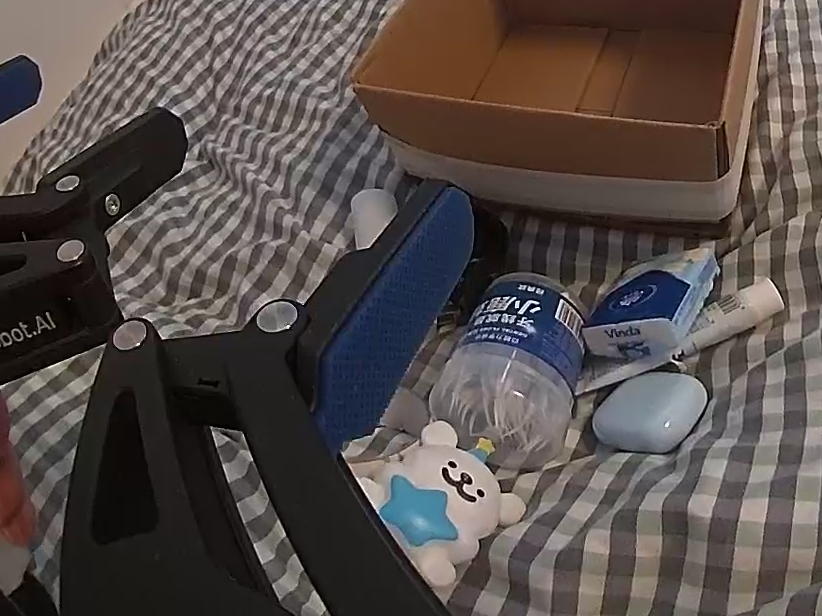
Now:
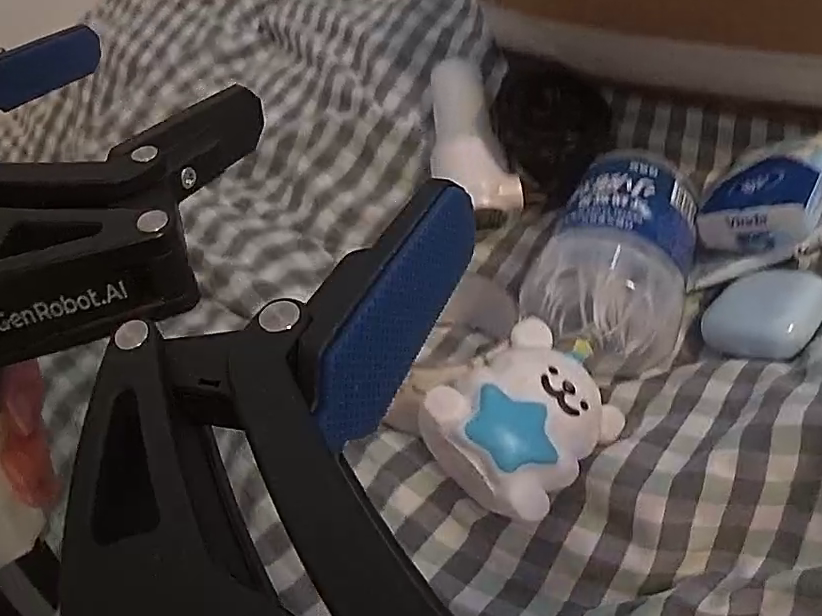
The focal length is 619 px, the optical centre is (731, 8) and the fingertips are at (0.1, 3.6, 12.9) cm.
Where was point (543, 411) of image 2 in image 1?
[444, 498]
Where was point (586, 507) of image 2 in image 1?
[492, 577]
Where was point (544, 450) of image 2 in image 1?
[446, 529]
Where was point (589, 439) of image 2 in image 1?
[489, 521]
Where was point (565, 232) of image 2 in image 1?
[464, 348]
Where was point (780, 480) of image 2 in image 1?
[649, 556]
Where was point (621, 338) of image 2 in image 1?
[523, 436]
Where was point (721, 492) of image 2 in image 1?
[599, 565]
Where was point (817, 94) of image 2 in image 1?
[692, 211]
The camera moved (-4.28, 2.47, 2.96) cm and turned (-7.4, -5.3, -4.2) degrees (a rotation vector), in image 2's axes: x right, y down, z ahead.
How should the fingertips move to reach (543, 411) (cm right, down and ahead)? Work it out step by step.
Same point in image 1: (444, 498)
Lens distortion: too large to triangulate
Depth by eye ~ 15.9 cm
Right of the camera ~ -6.0 cm
Down from the camera ~ 12.8 cm
From the fingertips = (right, down, depth) - fingertips = (-6.0, 12.8, 15.9) - (0.1, 3.6, 12.9) = (-6.1, 9.2, 3.0) cm
Between the fingers? no
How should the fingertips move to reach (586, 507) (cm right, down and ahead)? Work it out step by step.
Same point in image 1: (492, 577)
Lens distortion: too large to triangulate
Depth by eye ~ 15.2 cm
Right of the camera ~ -4.8 cm
Down from the camera ~ 16.7 cm
From the fingertips = (right, down, depth) - fingertips = (-4.8, 16.7, 15.2) - (0.1, 3.6, 12.9) = (-4.9, 13.1, 2.3) cm
Between the fingers? no
